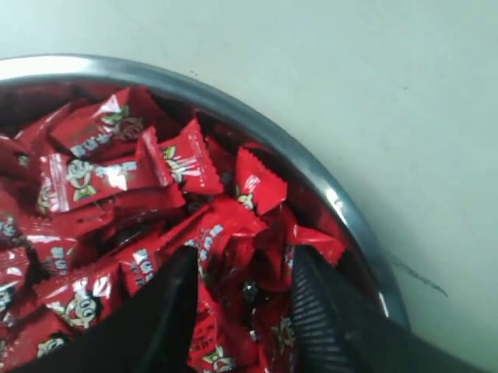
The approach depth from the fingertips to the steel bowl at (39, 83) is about 3 centimeters.
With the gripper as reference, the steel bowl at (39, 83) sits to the left.
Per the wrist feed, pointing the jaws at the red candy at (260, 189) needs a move up.
